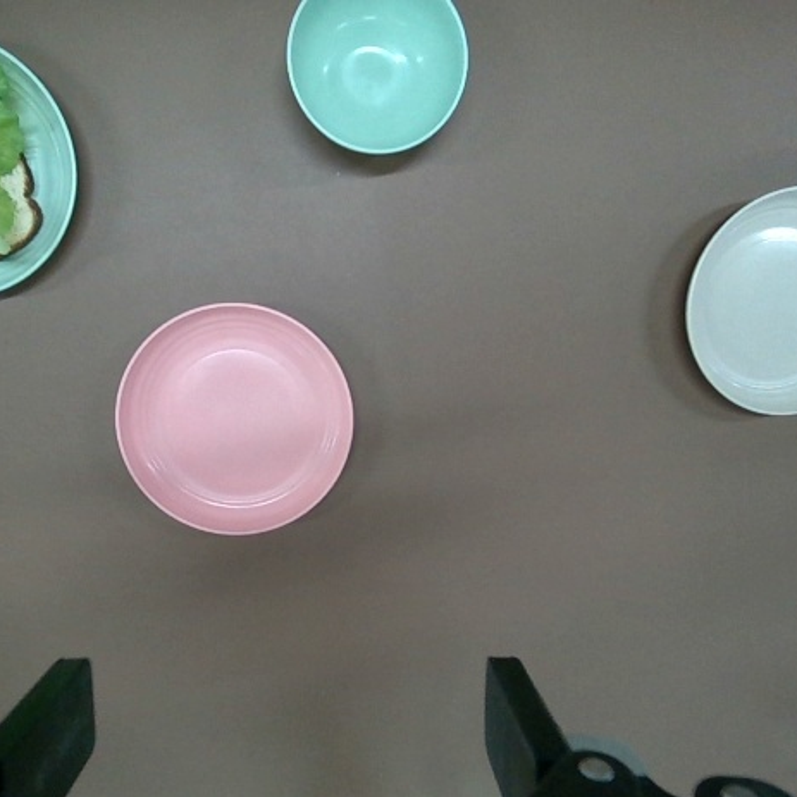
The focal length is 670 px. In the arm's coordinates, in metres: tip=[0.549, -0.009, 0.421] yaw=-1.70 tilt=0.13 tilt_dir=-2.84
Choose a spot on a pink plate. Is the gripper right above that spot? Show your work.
Pink plate: at (234, 420)
Going straight down, the gripper lands at: (293, 392)
Gap right in the picture: about -0.051 m
Gap up in the picture: about -0.024 m
Picture right, in the arm's axes = (cos(yaw), sin(yaw)) = (cos(-1.70), sin(-1.70)) = (-0.129, -0.992)
Picture up, in the arm's axes = (-sin(yaw), cos(yaw)) = (0.992, -0.129)
Move = gap right * picture right + gap up * picture up = -0.051 * (-0.129, -0.992) + (-0.024) * (0.992, -0.129) = (-0.017, 0.054) m
New position = tip + move = (0.549, -0.009) + (-0.017, 0.054) = (0.532, 0.045) m
Length of the move = sqrt((-0.017)^2 + 0.054^2) = 0.057 m
Lined up (within 0.02 m)? 0.057 >= 0.02, so no
